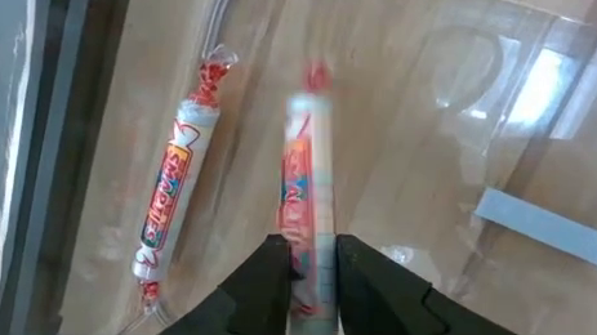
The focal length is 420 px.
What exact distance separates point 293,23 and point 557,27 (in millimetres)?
74

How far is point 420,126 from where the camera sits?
129mm

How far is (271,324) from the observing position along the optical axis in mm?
63

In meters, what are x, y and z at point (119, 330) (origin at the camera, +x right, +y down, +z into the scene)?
(-0.072, 0.066, 0.162)

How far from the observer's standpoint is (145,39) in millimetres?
139

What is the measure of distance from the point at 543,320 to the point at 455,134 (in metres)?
0.065

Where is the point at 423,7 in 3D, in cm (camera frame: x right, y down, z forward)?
(3.6, -4.6, 12.3)

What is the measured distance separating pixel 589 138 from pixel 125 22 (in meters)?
0.148

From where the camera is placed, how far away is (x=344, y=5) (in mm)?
127

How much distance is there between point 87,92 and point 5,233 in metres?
0.060

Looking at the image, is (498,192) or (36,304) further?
(36,304)

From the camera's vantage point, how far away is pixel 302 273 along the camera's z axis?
0.096 m

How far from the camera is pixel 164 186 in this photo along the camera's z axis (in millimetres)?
132

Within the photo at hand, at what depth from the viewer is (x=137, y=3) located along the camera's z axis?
138 mm

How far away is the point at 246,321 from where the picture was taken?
0.061 metres

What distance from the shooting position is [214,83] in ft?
0.419

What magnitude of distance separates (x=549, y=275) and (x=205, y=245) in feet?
0.366

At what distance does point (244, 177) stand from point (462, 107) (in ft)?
0.235

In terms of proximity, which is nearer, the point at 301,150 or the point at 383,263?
the point at 383,263

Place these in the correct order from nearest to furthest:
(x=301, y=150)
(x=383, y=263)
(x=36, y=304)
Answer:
(x=383, y=263), (x=301, y=150), (x=36, y=304)

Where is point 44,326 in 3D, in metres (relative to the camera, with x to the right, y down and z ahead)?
(-0.104, 0.065, 0.162)

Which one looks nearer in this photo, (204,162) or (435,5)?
(435,5)

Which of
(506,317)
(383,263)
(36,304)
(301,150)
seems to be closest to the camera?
(383,263)
